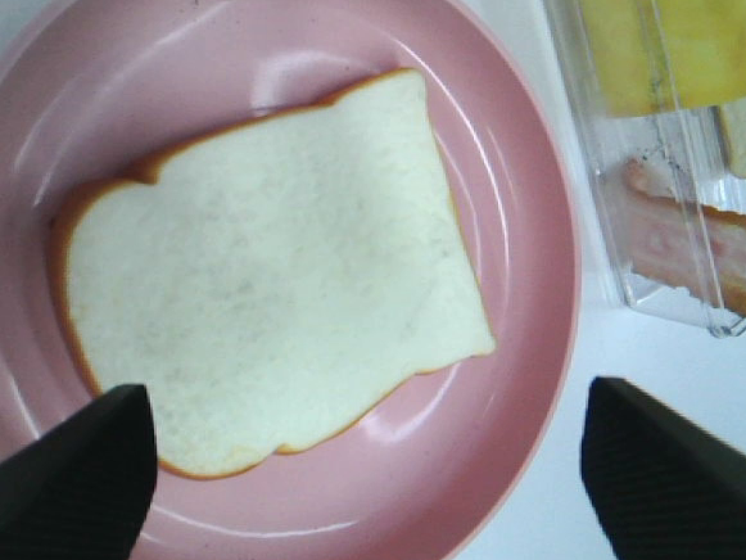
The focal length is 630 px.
The side of the gripper that the bacon is on is the right.
The distance from the fingertips to the pink plate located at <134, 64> is 125 mm.
Laterally, the bread slice located at <288, 274> lies away from the gripper tips by 23 mm left.
The scene depth at the bacon is 241 mm.
